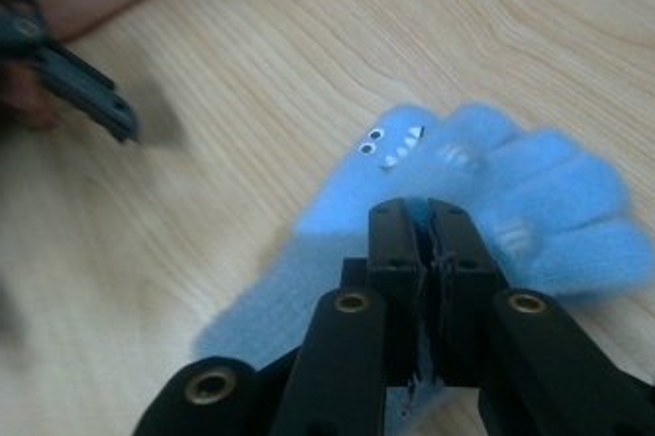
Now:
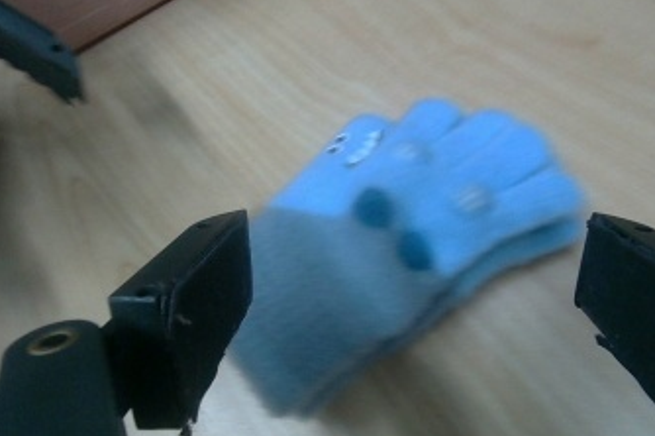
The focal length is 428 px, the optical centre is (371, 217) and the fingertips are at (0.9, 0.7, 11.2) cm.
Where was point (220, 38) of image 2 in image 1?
[245, 22]
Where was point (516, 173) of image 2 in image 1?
[577, 216]
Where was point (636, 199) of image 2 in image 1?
out of view
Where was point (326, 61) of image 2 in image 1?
[362, 54]
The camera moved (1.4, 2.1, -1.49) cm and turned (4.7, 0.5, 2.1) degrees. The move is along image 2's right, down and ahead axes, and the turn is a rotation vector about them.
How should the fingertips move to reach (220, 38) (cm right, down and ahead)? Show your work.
Same point in image 1: (245, 22)
Lens distortion: small
Corrected for the turn = (245, 22) rotated by (-4.7, -0.5, -2.1) degrees = (239, 67)
Parallax in y = 67 − 38 = 29 px
Pixels from centre = 67 − 217 = -150 px
Depth = (focal length × move down − pixels from centre × move ahead) / parallax = (428 × 2.1 − (-150) × (-1.49)) / 29 = (898.8 − 223.5) / 29 = 675.3 / 29 = 23.3 cm
Right of the camera = (x − centre x) × depth / focal length = (220 − 371) × 23.3 / 428 = -8.2 cm
Down from the camera = (y − centre y) × depth / focal length = (38 − 217) × 23.3 / 428 = -9.7 cm
Offset = (right, down, depth) − fingertips = (-8.2, -9.7, 23.3) − (0.9, 0.7, 11.2) = (-9.1, -10.4, 12.1) cm
Between the fingers? no
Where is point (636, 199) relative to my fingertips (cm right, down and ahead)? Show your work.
Same point in image 1: out of view, so can't triangulate
Depth ≈ 15.8 cm
Right of the camera = (x − centre x) × depth / focal length = (636 − 371) × 15.8 / 428 = 9.8 cm
Down from the camera = (y − centre y) × depth / focal length = (199 − 217) × 15.8 / 428 = -0.7 cm
Offset = (right, down, depth) − fingertips = (9.8, -0.7, 15.8) − (0.9, 0.7, 11.2) = (8.9, -1.4, 4.6) cm
Between the fingers? no
